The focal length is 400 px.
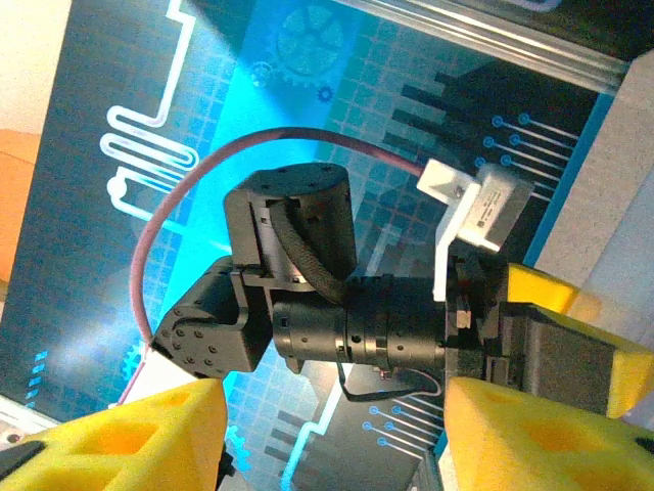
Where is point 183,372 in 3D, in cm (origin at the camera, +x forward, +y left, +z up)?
(28.3, 10.3, -8.7)

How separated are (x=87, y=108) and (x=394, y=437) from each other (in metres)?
0.88

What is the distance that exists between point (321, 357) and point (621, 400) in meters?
0.15

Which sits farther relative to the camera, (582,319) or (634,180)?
(634,180)

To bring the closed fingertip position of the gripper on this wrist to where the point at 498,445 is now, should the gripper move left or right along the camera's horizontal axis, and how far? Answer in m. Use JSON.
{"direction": "right", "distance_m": 0.026}

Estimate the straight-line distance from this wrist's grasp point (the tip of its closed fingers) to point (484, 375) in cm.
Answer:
13.1

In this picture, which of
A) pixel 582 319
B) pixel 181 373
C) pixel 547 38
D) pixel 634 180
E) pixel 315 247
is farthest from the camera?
pixel 547 38

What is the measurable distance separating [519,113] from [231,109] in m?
0.51

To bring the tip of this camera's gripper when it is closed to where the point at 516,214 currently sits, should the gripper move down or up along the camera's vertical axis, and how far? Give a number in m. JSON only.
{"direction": "up", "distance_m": 0.053}

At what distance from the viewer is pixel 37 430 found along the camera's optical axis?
880 mm

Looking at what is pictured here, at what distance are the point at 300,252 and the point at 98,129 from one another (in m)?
0.74

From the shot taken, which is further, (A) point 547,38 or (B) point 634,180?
(A) point 547,38

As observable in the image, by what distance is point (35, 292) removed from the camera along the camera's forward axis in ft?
2.76

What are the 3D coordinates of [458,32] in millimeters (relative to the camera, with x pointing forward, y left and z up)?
(650, -213, 356)

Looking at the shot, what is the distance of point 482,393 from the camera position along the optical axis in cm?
8.0

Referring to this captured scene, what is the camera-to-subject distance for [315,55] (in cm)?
70.2

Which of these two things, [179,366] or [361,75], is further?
[361,75]

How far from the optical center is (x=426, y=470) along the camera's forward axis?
73.0cm

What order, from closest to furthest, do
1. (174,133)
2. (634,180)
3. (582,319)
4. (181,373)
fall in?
(582,319), (181,373), (634,180), (174,133)

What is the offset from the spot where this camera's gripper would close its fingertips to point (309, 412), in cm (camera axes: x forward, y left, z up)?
(69.7, 4.0, -28.8)

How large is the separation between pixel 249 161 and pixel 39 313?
57.4cm

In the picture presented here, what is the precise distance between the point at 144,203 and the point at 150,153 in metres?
0.10

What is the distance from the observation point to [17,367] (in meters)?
0.87

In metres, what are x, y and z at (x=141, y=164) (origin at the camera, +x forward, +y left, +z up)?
(0.768, 0.361, 0.165)

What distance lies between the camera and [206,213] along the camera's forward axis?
0.75 meters

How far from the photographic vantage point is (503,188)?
0.21m

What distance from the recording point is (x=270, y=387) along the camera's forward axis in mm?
792
